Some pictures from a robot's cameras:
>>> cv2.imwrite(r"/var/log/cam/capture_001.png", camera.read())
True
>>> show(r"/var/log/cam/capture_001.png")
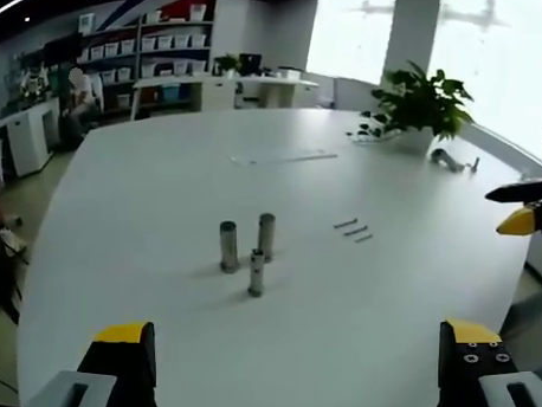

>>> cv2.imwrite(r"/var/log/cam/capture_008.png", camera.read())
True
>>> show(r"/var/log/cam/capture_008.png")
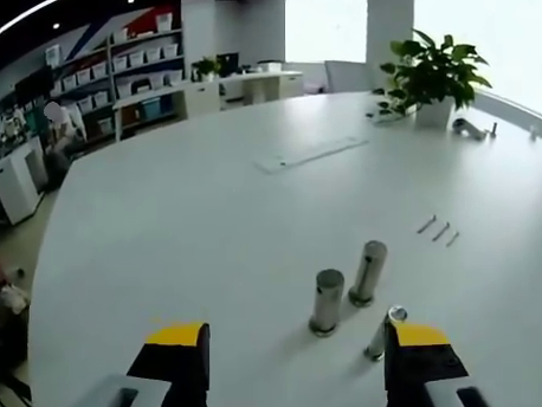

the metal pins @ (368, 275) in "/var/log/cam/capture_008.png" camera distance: 18.4 cm
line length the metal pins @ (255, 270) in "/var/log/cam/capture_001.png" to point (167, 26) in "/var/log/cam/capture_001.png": 553.9 cm
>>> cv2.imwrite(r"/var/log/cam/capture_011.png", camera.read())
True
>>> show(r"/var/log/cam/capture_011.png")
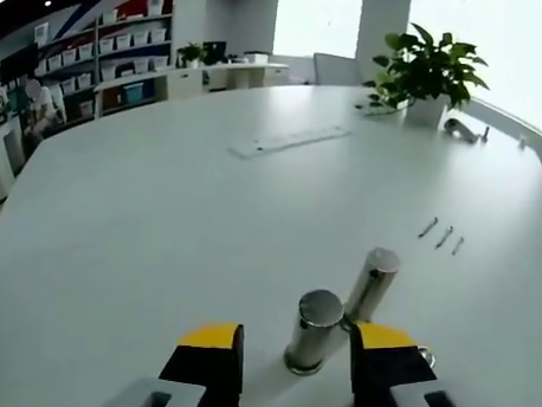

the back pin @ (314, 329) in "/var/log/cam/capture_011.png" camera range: 9.6 cm
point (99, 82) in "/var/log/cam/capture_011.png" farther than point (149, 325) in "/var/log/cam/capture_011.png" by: 340.6 cm
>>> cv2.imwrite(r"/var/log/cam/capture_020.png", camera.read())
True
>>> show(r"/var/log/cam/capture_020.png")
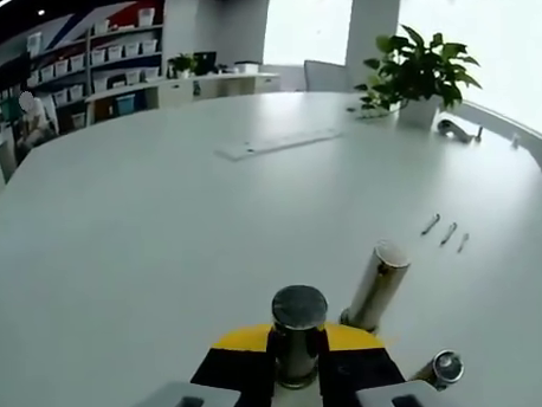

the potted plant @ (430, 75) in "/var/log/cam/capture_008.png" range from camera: 64.0 cm
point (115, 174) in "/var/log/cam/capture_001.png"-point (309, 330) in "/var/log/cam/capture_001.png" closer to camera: point (309, 330) in "/var/log/cam/capture_001.png"
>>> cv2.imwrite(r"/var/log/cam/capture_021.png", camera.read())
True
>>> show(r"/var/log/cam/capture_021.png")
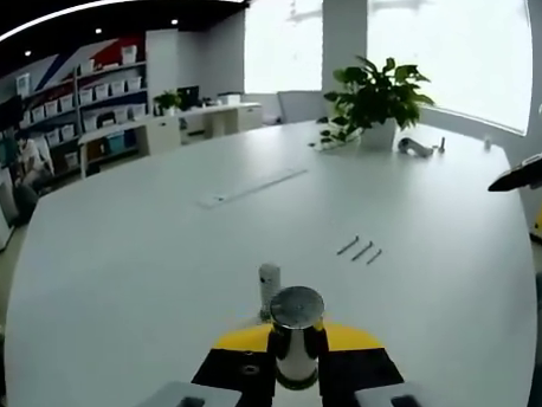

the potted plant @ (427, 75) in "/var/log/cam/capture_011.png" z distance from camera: 61.2 cm
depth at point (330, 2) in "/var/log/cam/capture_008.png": 265.4 cm
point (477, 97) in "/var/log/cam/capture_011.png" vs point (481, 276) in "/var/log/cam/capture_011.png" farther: point (477, 97) in "/var/log/cam/capture_011.png"
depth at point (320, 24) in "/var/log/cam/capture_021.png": 264.5 cm
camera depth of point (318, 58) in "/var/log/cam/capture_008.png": 330.5 cm
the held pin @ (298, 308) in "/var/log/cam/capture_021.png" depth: 8.6 cm
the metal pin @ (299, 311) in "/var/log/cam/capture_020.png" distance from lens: 8.5 cm
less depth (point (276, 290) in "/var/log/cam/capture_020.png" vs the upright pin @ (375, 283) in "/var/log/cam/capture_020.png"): the upright pin @ (375, 283) in "/var/log/cam/capture_020.png"
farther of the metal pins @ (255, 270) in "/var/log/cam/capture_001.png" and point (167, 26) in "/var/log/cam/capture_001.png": point (167, 26) in "/var/log/cam/capture_001.png"
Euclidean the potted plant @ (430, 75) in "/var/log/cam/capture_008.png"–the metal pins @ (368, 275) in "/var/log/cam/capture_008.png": 81.4 cm
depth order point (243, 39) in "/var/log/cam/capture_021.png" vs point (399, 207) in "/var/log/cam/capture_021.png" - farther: point (243, 39) in "/var/log/cam/capture_021.png"
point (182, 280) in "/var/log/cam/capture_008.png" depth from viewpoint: 24.5 cm
